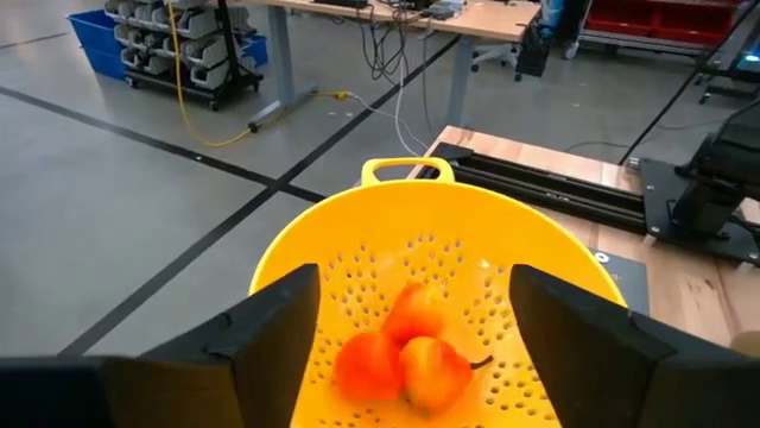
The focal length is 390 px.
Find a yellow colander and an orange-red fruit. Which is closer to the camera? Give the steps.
Yellow colander: pixel (436, 232), depth: about 22.1 cm
Orange-red fruit: pixel (368, 366), depth: about 17.8 cm
Depths: 17.8 < 22.1
Closer to the camera: orange-red fruit
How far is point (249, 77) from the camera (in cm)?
279.8
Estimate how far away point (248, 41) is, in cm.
288.1
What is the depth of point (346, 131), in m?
2.505
